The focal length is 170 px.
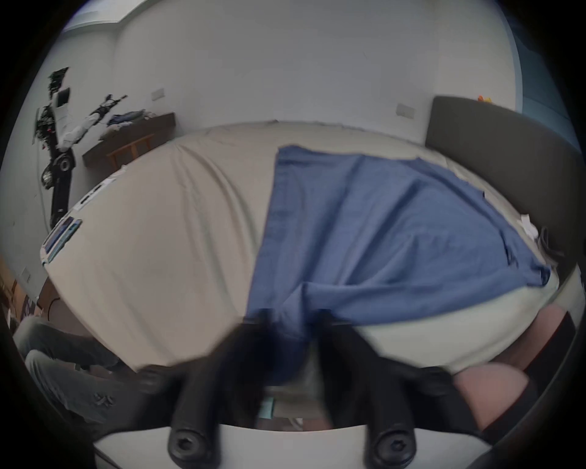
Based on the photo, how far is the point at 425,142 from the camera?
108.7 cm

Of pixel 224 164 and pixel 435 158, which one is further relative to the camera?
pixel 435 158

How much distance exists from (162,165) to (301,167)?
18.90 inches

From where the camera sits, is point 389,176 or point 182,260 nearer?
point 182,260

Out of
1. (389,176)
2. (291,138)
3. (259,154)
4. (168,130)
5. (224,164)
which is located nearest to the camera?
(389,176)

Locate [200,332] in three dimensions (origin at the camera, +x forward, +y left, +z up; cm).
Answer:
(12.1, 8.0, -8.4)

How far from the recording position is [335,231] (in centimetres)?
22.4

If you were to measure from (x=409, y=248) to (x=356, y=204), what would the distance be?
109 mm

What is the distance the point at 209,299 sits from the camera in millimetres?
143

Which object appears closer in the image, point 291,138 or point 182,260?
point 182,260

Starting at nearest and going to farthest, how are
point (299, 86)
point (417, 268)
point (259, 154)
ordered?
point (417, 268), point (259, 154), point (299, 86)

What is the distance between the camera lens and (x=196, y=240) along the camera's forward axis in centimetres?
19.7

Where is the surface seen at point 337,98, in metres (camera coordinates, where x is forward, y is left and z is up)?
(1.015, -0.329, 1.028)

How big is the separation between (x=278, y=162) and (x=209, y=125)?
1.322m

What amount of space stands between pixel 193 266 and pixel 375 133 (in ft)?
4.324

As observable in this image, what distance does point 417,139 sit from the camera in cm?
110.8

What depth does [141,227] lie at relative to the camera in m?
0.217

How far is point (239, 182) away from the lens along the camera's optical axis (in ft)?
1.010

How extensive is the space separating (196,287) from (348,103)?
1468mm

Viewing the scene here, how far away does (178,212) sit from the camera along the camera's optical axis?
241 millimetres

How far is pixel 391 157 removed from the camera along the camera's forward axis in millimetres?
490

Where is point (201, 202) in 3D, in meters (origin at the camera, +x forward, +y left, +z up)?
(0.259, 0.151, 0.054)

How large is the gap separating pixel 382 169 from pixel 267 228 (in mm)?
318
